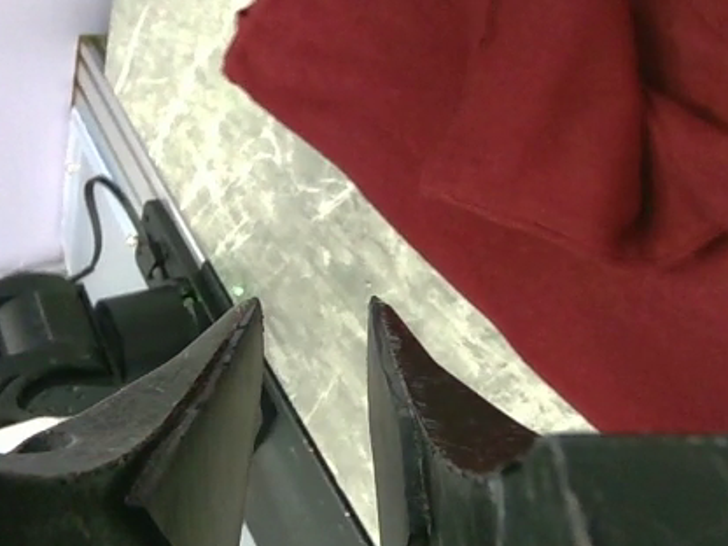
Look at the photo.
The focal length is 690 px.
Tell me how far into the scene the surface at <506, 321> sits, measured from the camera. Use centimeters. Answer in a sentence.
From where the picture was taken, the surface at <506, 321> is about 24.0 centimeters away.
Would you say the surface at <51, 140> or the surface at <651, 46> is farther from the camera? Answer in a sentence.
Depth comparison of the surface at <51, 140> and the surface at <651, 46>: the farther is the surface at <51, 140>.
Looking at this photo, what's the depth of the surface at <84, 420> in centimeters? Answer in a sentence.
Measured from the camera, the surface at <84, 420> is 8.4 centimeters away.
Could you work out the distance between the surface at <506, 321> and the surface at <454, 6> in centimeters? Answer in a sentence.
The distance of the surface at <506, 321> from the surface at <454, 6> is about 11.0 centimeters.
The surface at <18, 345> vs the surface at <98, 88>, which is nearer the lens? Answer in a sentence.
Of the surface at <18, 345> and the surface at <98, 88>, the lower depth value goes to the surface at <18, 345>.
